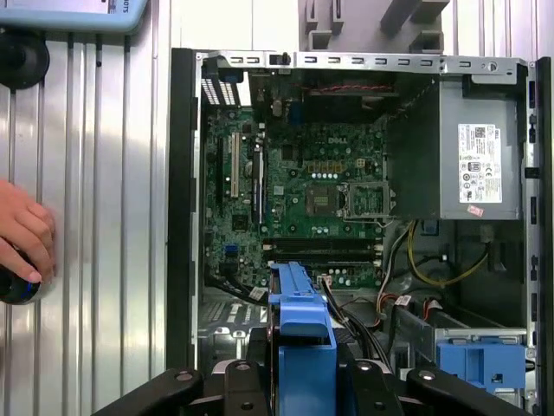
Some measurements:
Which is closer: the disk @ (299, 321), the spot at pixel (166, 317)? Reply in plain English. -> Out of the disk @ (299, 321) and the spot at pixel (166, 317), closest to the camera is the disk @ (299, 321).
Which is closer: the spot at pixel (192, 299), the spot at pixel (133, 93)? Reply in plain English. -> Out of the spot at pixel (192, 299) and the spot at pixel (133, 93), closest to the camera is the spot at pixel (192, 299).
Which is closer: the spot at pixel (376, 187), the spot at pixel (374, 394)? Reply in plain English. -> Out of the spot at pixel (376, 187) and the spot at pixel (374, 394), closest to the camera is the spot at pixel (374, 394).
